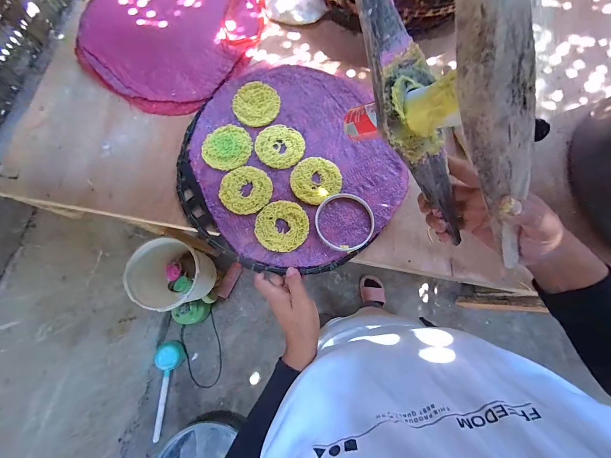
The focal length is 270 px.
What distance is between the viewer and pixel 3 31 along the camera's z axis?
1.894 feet

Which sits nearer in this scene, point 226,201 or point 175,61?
point 226,201

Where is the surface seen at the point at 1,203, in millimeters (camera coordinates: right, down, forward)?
(-612, -51, 540)

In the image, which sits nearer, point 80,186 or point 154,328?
point 80,186

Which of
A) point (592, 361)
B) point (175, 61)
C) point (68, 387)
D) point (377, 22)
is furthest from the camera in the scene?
point (68, 387)

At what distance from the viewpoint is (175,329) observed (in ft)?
4.168

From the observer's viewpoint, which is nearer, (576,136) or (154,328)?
(576,136)

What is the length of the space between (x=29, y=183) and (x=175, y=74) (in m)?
0.302

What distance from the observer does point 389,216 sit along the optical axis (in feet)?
1.345

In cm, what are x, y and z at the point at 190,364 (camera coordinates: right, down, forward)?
(-52.3, 61.6, 122.3)

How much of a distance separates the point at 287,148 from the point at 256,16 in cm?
28.7

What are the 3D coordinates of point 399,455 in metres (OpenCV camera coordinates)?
(0.069, 0.166, 0.197)

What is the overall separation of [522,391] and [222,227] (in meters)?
0.382

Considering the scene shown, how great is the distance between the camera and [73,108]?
46.8cm

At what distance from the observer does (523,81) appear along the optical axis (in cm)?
16.0

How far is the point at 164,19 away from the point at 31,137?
0.316 m

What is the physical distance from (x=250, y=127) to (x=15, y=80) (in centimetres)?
62.5

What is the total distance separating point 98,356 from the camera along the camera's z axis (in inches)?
35.52

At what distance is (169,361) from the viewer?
1.175m

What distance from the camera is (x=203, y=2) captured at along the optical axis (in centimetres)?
51.9

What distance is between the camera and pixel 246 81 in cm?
46.4

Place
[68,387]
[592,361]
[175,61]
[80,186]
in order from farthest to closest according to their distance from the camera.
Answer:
[68,387], [175,61], [80,186], [592,361]

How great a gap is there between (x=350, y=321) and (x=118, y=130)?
54.2 cm
